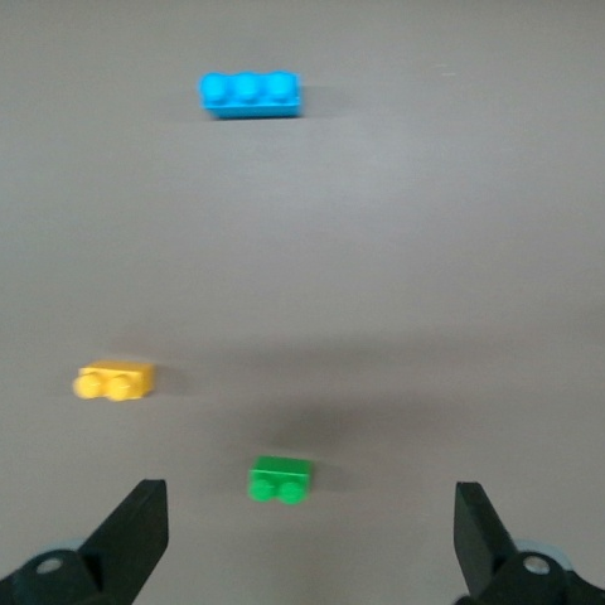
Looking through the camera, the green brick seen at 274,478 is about 53.9 cm away.
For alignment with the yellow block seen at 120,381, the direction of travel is left.
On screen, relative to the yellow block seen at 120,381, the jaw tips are lower.
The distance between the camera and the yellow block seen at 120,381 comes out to 51.6 cm.
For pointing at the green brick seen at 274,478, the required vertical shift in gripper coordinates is down.
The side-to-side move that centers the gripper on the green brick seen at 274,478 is 6.8 cm to the left.
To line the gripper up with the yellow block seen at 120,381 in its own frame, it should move 22.8 cm to the left and 4.6 cm down.
